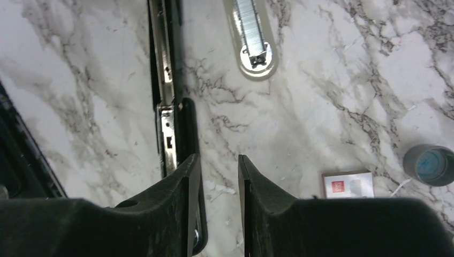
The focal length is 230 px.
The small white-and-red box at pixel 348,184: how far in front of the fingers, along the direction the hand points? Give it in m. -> Approximately 0.009 m.
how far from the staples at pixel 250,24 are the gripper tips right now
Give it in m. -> 0.135 m, roughly.
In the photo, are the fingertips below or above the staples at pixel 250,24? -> The fingertips appear below the staples at pixel 250,24 in the photo.
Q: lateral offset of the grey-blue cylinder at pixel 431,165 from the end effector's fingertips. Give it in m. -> It comes to 0.165 m to the right.
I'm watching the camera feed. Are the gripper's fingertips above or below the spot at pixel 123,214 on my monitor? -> In the camera image, the gripper's fingertips are above the spot at pixel 123,214.
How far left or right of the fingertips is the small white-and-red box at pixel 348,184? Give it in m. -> Approximately 0.108 m to the right.
